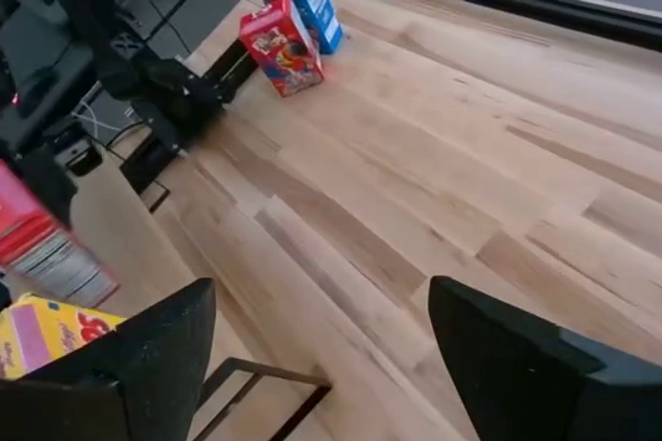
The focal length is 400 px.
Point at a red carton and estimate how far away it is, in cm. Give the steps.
Pixel: (276, 39)
Edge pixels: (257, 62), (308, 35)
Size in the image = √((308 − 257)² + (62 − 35)²) = 58 px
True size ≈ 8.0 cm
Distance = focal length × true size / size in the image = 400 × 8.0 / 58 = 55.2 cm
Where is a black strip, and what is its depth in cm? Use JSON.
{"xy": [646, 31], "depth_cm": 40.2}
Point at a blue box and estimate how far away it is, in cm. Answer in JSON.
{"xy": [328, 32], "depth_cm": 59.2}
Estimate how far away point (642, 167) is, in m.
0.368
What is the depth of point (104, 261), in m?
0.432
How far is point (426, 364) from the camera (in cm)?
38.6
